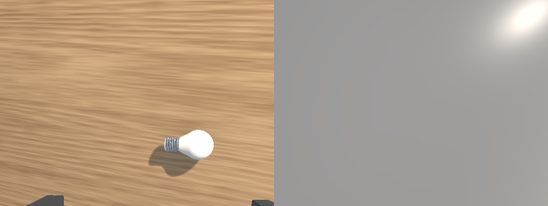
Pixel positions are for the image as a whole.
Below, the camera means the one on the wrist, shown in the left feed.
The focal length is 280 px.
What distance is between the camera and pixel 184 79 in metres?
0.224

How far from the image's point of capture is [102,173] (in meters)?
0.277

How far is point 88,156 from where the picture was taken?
0.905 ft

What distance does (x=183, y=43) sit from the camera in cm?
21.6

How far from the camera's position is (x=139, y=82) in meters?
0.236

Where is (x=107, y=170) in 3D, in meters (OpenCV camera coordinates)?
(-0.029, 0.066, 0.274)

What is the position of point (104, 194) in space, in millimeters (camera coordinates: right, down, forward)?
(-34, 93, 284)

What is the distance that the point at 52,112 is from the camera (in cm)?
27.3

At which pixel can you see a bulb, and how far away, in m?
(191, 145), 0.214 m

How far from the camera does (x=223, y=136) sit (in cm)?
22.7

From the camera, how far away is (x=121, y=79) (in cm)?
24.0

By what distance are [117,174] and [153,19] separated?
145mm
